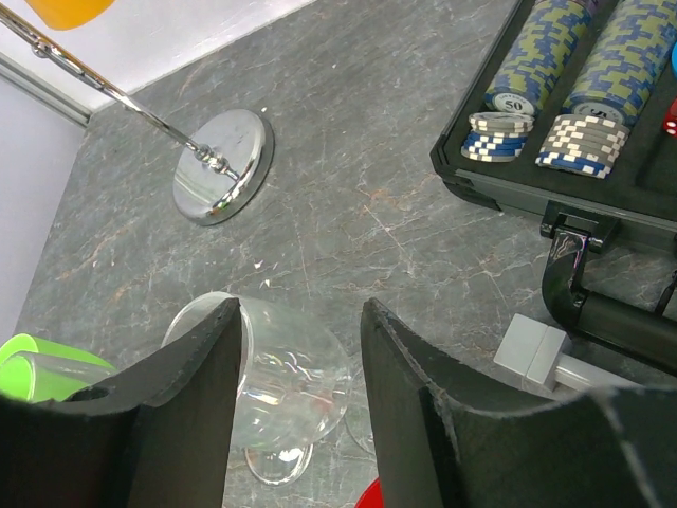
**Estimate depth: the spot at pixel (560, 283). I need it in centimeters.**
27.2

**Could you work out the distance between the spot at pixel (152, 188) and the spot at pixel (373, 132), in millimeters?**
339

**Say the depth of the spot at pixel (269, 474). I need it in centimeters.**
35.5

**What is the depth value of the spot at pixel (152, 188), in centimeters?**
60.9

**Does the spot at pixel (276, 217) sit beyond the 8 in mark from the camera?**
yes

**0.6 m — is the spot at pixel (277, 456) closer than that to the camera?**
yes

